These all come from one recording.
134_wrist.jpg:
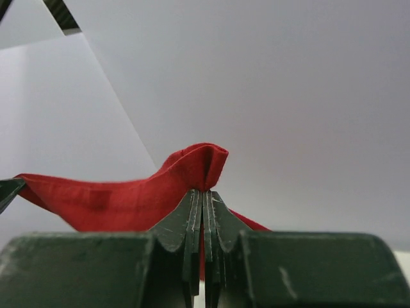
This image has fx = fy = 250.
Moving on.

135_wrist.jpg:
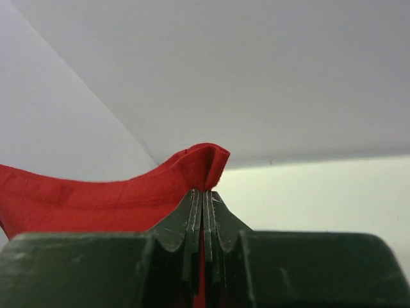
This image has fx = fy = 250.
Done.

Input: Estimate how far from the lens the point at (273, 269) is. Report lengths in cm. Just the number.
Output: 3.0
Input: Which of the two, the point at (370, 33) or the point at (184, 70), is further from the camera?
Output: point at (184, 70)
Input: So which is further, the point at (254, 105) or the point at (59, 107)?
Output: point at (59, 107)
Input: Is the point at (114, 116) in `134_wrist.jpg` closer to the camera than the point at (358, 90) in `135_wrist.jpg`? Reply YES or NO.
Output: NO
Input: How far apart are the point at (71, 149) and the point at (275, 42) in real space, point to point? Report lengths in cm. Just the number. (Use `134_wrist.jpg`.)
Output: 71.7
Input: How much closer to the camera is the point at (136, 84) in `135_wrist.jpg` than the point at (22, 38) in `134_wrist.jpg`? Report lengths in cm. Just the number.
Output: 33.8
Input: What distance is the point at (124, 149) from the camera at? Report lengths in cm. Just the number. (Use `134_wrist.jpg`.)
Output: 100.5
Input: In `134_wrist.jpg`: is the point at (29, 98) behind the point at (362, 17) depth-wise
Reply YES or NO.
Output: YES
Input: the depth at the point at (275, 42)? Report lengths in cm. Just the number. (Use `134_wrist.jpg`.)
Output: 59.6
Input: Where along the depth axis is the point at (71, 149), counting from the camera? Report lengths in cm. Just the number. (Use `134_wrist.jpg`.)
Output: 85.6
